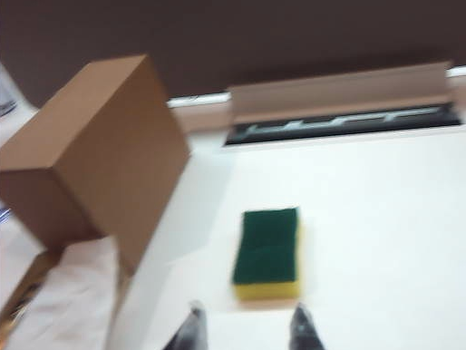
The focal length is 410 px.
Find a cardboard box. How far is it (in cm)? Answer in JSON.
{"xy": [90, 170], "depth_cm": 42.9}
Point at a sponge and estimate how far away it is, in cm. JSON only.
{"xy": [265, 274], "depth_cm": 42.5}
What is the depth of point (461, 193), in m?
0.505
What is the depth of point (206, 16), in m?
0.667
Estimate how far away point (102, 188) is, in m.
0.444
